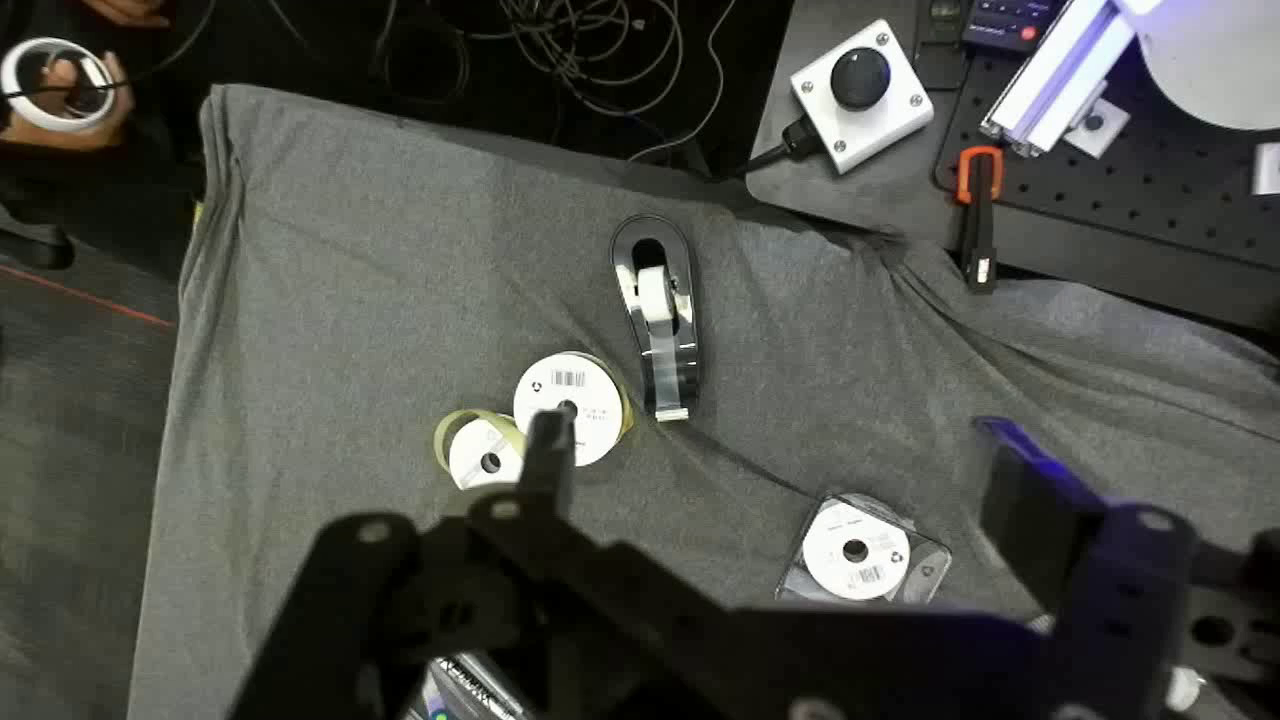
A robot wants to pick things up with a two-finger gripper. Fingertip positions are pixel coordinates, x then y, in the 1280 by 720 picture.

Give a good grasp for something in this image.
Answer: [[622, 320], [709, 306]]

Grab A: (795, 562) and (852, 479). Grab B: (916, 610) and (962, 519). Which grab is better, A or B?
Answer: A

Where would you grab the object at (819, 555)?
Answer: [[801, 565], [864, 484]]

